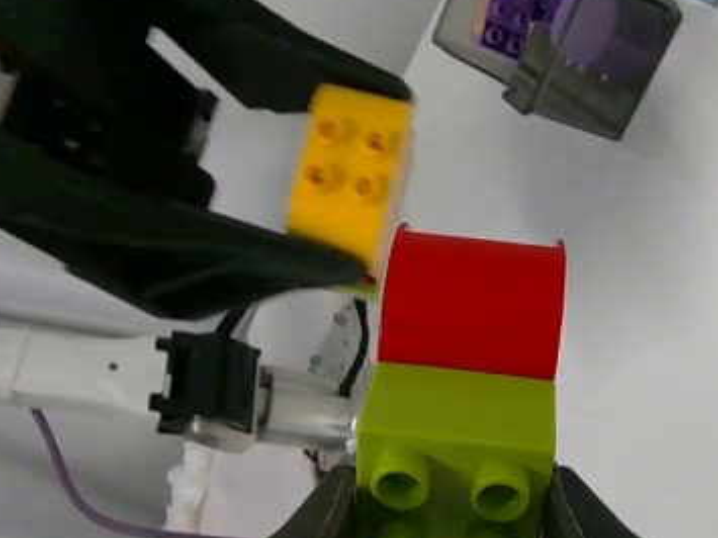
To be in the horizontal centre of the wrist-camera image, the red block @ <468, 306> would need to be nudged to the left.
In image terms, the vertical direction the red block @ <468, 306> must move to reach the lime green block @ <456, 443> is down.
